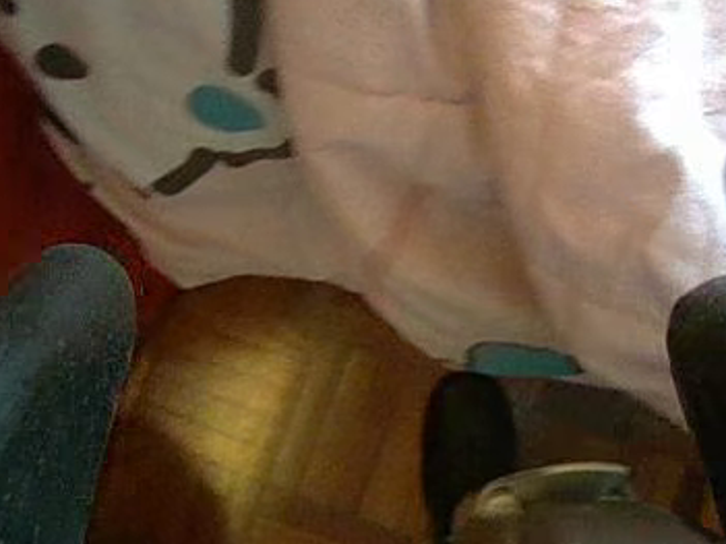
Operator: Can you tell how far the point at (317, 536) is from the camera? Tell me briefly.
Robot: About 64.5 cm from the camera.
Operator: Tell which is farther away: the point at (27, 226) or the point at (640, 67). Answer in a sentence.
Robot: The point at (27, 226) is further away.
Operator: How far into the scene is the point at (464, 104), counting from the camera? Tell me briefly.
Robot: About 23.4 cm from the camera.
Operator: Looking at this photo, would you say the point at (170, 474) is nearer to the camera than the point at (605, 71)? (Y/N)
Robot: N
